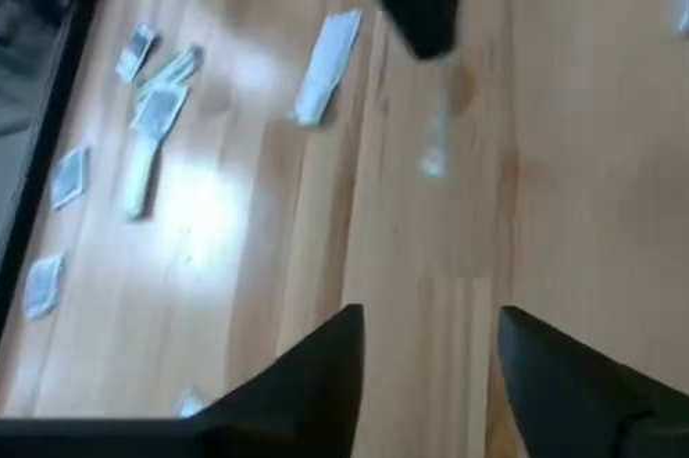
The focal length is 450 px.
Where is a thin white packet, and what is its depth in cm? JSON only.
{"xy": [46, 271], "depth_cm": 43.1}
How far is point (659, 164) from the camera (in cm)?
19.7
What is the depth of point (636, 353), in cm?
18.4
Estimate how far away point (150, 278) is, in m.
0.35
